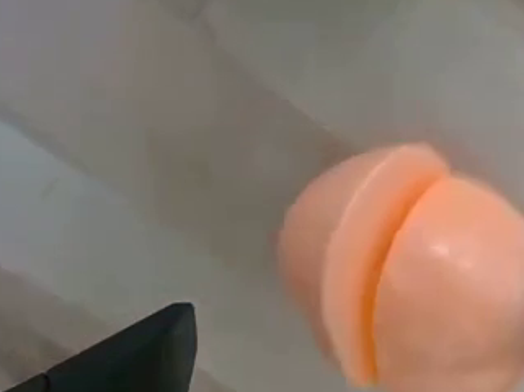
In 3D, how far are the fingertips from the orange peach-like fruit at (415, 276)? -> The gap is 0.015 meters.
